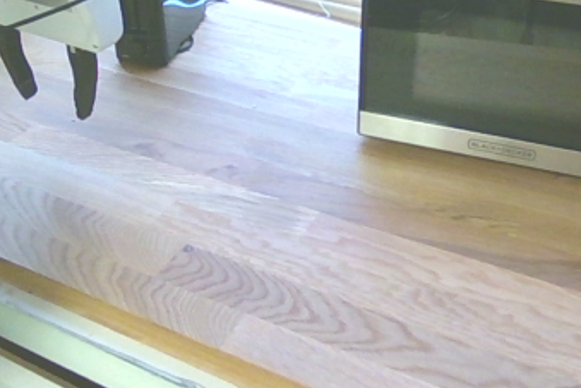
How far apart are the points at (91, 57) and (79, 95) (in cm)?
4.3
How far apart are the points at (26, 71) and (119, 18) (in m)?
0.167
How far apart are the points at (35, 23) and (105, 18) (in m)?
0.086
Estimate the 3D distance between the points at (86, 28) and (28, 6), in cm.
7.8
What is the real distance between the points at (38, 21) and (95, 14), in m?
0.080
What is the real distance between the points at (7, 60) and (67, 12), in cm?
14.3
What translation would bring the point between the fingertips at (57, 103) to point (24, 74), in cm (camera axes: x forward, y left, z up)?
0.0, 3.6, 3.2
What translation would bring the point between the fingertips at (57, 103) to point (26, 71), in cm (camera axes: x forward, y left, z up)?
0.1, 3.5, 3.6
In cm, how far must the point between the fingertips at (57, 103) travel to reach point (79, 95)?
6.1
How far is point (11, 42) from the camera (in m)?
0.729
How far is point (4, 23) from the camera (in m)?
0.706
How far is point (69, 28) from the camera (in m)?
0.660
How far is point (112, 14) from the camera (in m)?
0.657
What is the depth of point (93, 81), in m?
0.721
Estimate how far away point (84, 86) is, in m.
0.712
